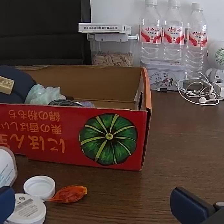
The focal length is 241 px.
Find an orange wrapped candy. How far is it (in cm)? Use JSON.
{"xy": [69, 194], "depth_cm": 21.1}
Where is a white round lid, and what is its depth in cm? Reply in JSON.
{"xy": [26, 212], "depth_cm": 18.3}
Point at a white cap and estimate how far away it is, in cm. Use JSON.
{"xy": [39, 187], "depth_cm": 21.9}
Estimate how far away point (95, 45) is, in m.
0.562
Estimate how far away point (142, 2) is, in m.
0.586
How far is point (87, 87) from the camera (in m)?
0.458
